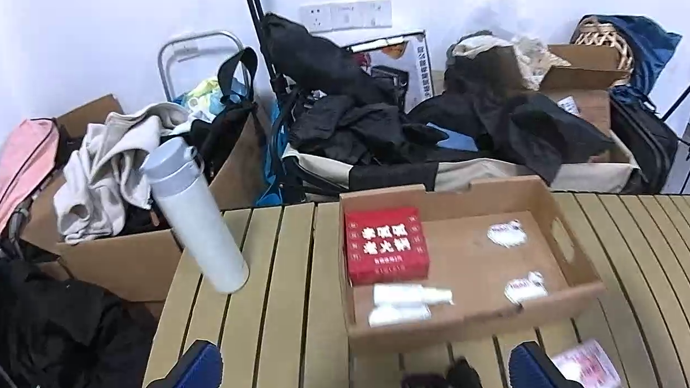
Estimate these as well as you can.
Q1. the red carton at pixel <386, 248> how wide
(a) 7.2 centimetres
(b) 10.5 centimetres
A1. b

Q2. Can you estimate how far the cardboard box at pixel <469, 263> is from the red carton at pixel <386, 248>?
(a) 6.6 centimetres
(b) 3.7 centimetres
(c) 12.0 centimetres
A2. c

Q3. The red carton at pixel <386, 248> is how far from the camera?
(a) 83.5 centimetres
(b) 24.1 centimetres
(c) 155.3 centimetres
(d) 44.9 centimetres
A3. d

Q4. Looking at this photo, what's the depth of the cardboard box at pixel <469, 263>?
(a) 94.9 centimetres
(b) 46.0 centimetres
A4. b

